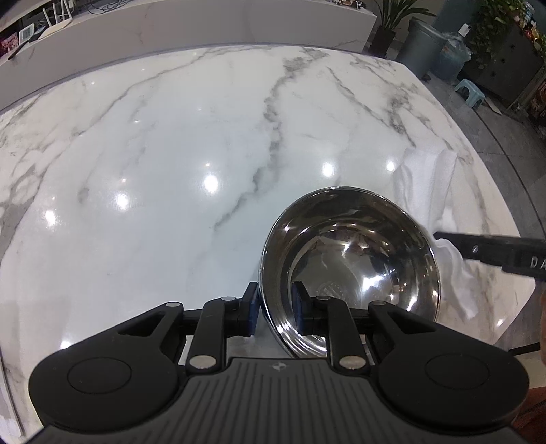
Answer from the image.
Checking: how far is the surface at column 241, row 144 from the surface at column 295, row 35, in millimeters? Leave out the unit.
1303
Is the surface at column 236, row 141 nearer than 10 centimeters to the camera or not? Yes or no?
No
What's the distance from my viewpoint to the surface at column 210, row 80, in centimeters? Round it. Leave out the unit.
31
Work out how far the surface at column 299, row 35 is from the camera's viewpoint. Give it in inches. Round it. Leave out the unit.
44
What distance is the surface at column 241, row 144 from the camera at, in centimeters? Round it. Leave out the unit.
26
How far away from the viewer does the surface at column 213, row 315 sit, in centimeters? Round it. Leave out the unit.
9
